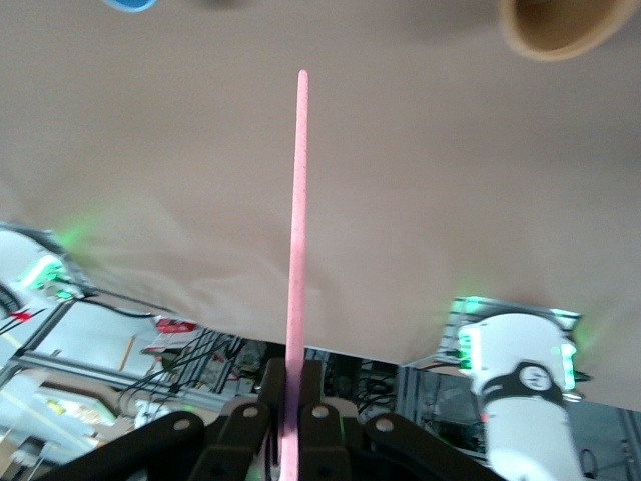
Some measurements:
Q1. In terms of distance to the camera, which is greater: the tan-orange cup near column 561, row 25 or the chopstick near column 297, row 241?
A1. the tan-orange cup

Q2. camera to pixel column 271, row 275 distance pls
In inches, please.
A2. approx. 29.0in

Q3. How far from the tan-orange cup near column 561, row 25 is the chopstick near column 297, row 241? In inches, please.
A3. approx. 10.7in

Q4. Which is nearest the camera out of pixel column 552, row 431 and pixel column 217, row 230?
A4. pixel column 552, row 431

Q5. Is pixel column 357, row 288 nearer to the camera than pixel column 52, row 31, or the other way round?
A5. pixel column 52, row 31

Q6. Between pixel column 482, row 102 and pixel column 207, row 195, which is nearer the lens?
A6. pixel column 482, row 102

